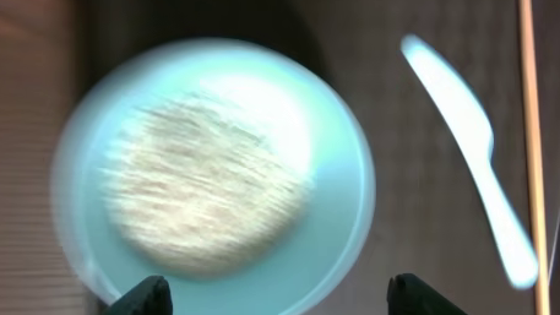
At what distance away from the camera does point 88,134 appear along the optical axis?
18.0cm

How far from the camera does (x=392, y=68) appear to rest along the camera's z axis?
210 mm

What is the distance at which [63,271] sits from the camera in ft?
0.638

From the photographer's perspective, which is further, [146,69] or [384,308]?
[384,308]

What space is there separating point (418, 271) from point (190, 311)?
138 mm

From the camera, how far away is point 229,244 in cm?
19.6

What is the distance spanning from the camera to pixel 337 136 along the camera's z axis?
192mm

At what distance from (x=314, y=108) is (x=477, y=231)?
13.5 cm

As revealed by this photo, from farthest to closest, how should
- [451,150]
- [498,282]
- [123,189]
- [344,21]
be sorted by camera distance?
[498,282] → [451,150] → [344,21] → [123,189]

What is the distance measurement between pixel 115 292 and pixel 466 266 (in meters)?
0.202

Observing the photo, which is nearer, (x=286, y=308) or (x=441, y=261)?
(x=286, y=308)

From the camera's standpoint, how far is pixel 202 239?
0.192 m

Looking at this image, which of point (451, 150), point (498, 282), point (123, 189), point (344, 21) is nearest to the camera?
point (123, 189)

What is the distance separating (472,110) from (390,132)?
0.162ft

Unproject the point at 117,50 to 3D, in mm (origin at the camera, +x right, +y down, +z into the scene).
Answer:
(-74, -48, 179)

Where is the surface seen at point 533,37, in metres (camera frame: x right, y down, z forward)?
(0.145, -0.069, 0.225)

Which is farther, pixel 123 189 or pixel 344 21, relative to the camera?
pixel 344 21

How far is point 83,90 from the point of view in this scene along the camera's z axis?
180 millimetres

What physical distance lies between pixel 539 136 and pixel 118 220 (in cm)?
24.1

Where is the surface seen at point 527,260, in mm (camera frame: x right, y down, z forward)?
(161, 67, 256)

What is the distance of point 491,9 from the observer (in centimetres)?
21.6

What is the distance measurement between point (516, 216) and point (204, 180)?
0.195 metres

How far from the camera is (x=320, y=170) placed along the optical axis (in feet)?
0.641
